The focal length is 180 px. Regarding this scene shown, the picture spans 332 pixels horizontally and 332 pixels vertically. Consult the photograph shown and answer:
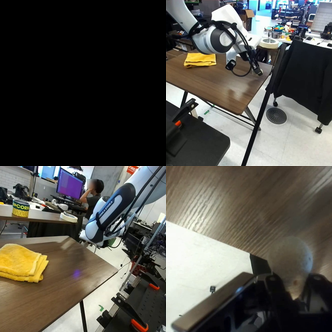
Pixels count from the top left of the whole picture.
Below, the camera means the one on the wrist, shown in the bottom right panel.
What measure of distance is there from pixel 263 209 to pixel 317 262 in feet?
0.355

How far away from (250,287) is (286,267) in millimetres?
34

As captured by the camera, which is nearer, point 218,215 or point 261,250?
point 218,215

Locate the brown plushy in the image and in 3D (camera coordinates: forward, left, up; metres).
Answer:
(290,258), at (0.138, -0.031, -0.007)

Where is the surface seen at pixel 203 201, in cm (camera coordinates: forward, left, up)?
(15.2, 3.7, 3.9)

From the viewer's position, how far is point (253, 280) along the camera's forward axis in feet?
0.416

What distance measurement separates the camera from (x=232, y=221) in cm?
17.0

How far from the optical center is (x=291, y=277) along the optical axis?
13.6 centimetres

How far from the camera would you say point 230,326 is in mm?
119

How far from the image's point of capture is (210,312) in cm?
9.4

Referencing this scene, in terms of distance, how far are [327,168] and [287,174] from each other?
0.028 m

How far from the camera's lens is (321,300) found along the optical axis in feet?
0.357

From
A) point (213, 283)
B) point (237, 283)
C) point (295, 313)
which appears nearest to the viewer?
point (295, 313)

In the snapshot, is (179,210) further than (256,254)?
No

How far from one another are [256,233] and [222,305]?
0.305ft

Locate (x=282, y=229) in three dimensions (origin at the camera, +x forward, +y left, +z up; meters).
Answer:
(0.179, -0.033, 0.019)

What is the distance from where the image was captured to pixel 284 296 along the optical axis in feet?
0.327

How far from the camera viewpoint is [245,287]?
4.69 inches
